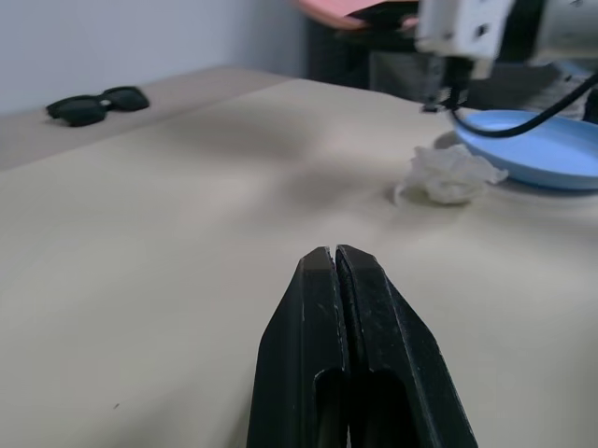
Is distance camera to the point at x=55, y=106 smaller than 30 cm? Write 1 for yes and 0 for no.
0
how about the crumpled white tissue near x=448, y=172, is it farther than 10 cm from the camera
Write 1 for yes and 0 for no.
1
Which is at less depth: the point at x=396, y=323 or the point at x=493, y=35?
the point at x=396, y=323
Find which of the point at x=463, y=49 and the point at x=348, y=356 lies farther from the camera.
the point at x=463, y=49
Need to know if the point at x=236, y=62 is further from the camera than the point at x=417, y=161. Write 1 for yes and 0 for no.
1
